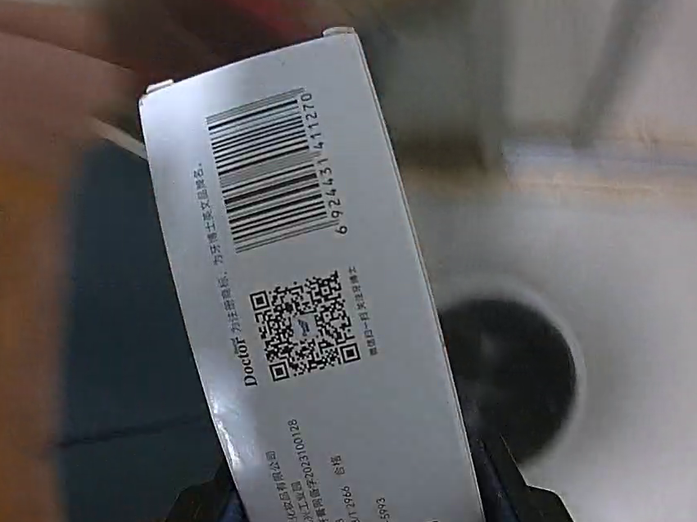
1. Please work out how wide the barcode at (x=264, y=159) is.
Approximately 2.0 centimetres
